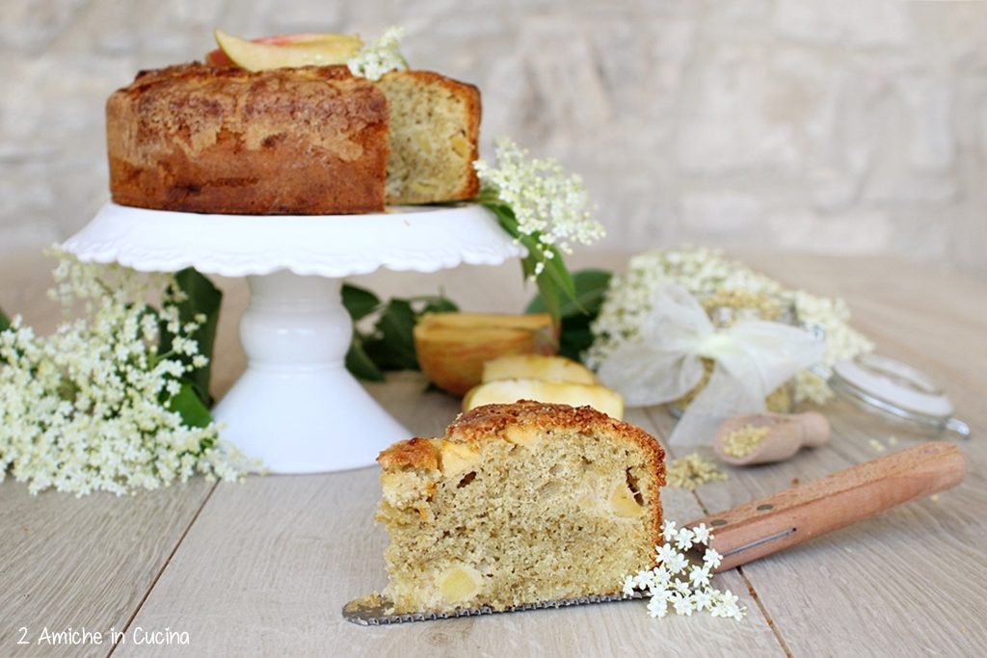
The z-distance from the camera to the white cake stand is 82.1 centimetres.
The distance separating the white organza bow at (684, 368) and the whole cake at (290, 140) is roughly 26.2 centimetres.
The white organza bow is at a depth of 89.5 centimetres.
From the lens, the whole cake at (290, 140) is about 75.4 centimetres away.
